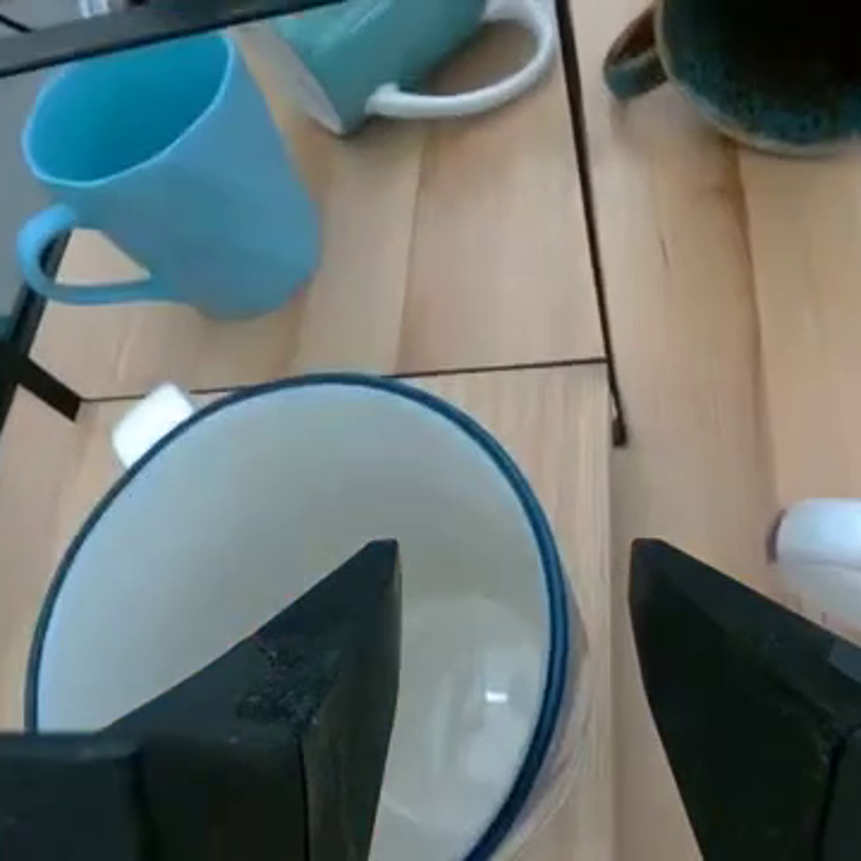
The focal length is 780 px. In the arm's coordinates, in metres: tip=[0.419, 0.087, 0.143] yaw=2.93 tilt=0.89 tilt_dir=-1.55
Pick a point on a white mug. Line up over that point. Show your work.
White mug: pixel (254, 527)
Going straight down, the gripper lands at: (607, 701)
Error right in the picture ~ -0.054 m
Error up in the picture ~ 0.020 m
Picture right, in the arm's axes = (cos(yaw), sin(yaw)) = (cos(2.93), sin(2.93)) = (-0.978, 0.210)
Picture up, in the arm's axes = (-sin(yaw), cos(yaw)) = (-0.210, -0.978)
Move = error right * picture right + error up * picture up = -0.054 * (-0.978, 0.210) + 0.020 * (-0.210, -0.978) = (0.049, -0.031) m
New position = tip + move = (0.419, 0.087) + (0.049, -0.031) = (0.468, 0.056) m
Distance to move = sqrt(0.049**2 + (-0.031)**2) = 0.058 m
Lined up to begin with (within 0.02 m)? 0.058 >= 0.02, so no
